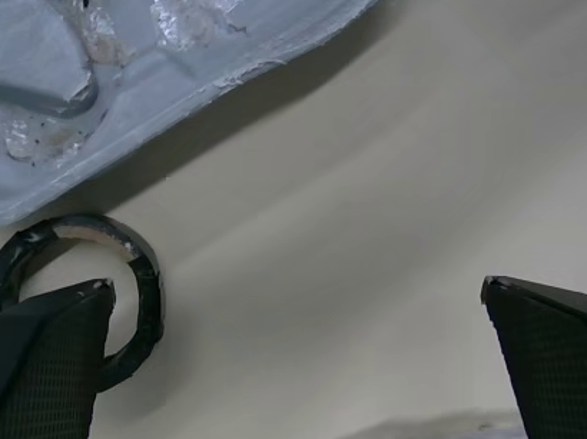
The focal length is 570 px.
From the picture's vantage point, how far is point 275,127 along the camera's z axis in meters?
0.137

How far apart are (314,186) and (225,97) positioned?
3.0 cm

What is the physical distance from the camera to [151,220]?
13.4cm

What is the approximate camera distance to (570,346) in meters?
0.079

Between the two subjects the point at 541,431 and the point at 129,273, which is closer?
the point at 541,431

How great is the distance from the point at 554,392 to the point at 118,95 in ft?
0.324

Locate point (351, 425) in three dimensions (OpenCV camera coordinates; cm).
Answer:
(1.4, 5.2, 14.1)

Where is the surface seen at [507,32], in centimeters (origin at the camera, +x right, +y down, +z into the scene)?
(5.2, -4.6, 14.3)

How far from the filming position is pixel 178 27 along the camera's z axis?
12.7 cm

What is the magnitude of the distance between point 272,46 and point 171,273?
0.058m

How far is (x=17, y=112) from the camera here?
0.121 m

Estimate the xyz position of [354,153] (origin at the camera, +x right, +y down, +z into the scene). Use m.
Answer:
(0.014, -0.016, 0.140)

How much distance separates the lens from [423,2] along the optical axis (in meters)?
0.140

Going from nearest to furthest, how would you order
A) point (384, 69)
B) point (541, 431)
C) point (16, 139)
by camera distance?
1. point (541, 431)
2. point (16, 139)
3. point (384, 69)

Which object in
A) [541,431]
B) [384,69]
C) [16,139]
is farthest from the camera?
[384,69]

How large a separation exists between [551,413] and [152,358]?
8.9 cm

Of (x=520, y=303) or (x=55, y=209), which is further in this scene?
(x=55, y=209)

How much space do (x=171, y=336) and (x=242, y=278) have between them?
0.89 inches

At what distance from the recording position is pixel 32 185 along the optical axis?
0.116m

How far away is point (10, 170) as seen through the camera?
118mm

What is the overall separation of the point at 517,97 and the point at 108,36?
0.326 feet

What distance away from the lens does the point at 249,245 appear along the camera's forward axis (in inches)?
5.39
